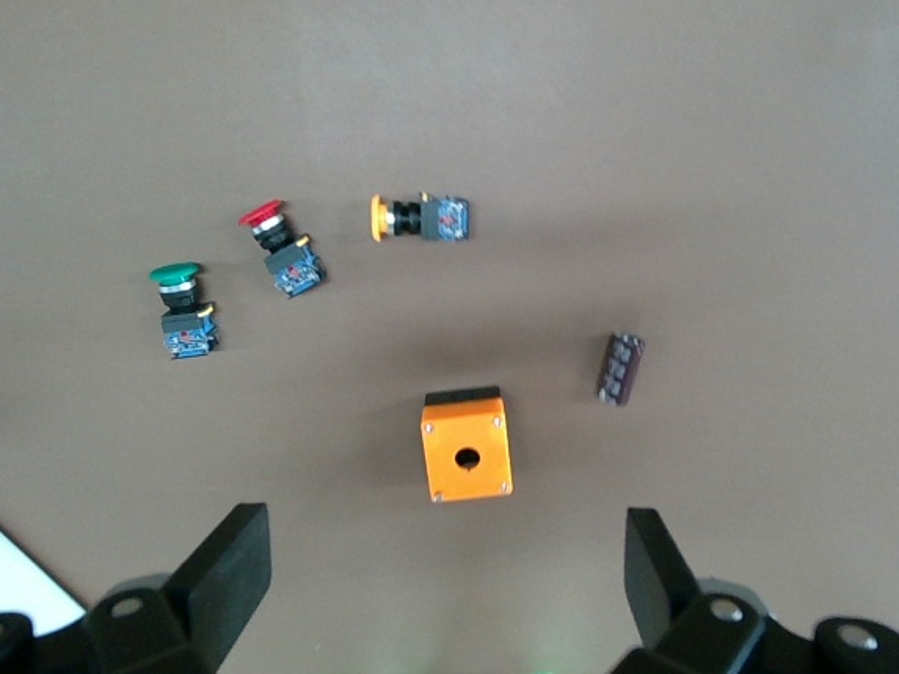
Q: how far sideways is the green cap at (173, 275) from the tool tip
[mm]
A: left 255 millimeters
Q: Operator here: in the gripper camera, should I jog up or down to aim at the green cap at (173, 275)?
A: up
Q: What's the approach-axis offset to the green cap at (173, 275) from the fingertips (mm)?
A: approx. 353 millimeters
